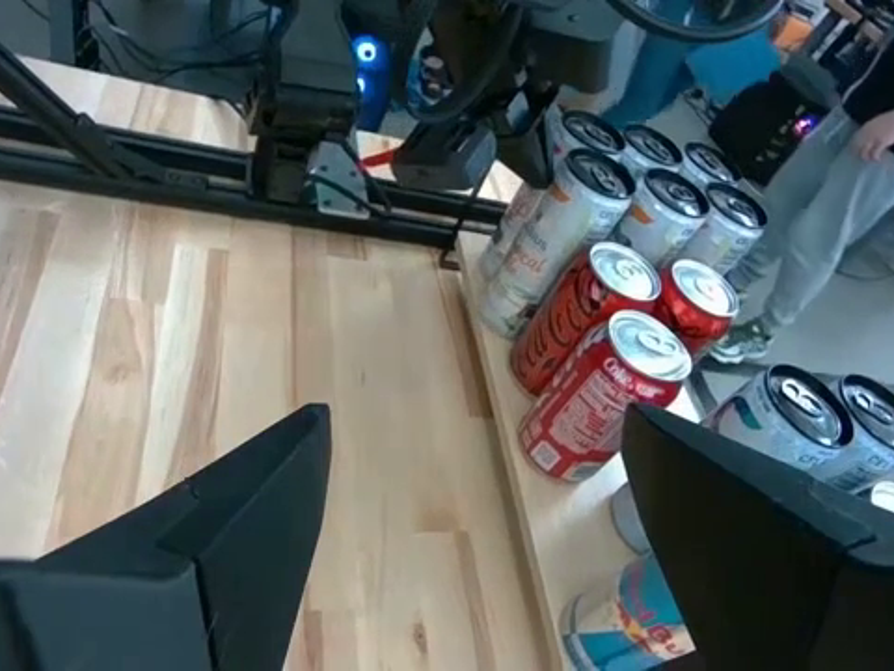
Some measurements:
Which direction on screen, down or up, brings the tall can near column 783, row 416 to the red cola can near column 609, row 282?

Up

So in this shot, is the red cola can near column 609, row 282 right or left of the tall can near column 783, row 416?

Left

